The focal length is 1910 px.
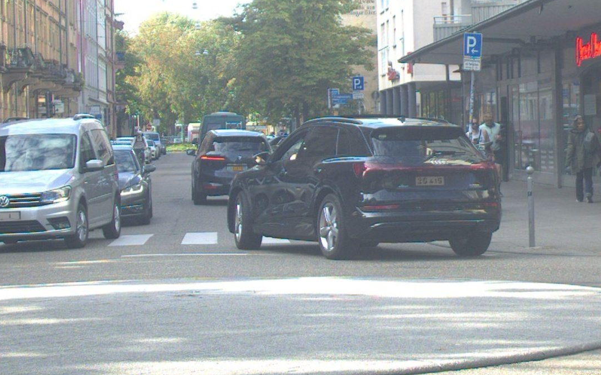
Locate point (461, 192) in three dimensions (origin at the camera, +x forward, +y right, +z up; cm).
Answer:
(2075, 174, -5)

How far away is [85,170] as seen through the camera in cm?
2572

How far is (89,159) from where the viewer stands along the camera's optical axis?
88.6 ft

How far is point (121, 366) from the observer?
11155 millimetres

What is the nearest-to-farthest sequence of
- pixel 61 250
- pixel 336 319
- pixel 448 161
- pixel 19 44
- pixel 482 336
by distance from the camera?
pixel 482 336 < pixel 336 319 < pixel 448 161 < pixel 61 250 < pixel 19 44

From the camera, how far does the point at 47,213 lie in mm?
25002

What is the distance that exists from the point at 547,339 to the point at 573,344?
0.99ft

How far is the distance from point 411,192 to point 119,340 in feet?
29.5

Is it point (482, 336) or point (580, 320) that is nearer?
point (482, 336)

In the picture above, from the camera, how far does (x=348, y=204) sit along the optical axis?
2150 centimetres

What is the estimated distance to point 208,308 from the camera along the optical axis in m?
13.7

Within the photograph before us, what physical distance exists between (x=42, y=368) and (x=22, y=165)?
56.7 ft

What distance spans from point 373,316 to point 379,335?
1.03 meters

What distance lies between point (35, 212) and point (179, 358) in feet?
45.5

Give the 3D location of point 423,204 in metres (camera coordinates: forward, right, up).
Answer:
(20.39, 1.32, -0.18)

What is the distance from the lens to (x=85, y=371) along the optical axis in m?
11.0

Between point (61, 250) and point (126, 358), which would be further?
point (61, 250)

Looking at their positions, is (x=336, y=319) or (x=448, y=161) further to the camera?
(x=448, y=161)

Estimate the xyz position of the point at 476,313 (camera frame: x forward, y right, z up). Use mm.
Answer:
(13450, 1241, -884)

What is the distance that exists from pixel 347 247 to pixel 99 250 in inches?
171

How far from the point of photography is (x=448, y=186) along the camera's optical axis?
20564mm

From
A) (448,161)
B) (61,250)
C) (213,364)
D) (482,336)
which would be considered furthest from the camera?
(61,250)

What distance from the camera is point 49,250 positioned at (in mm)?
24861
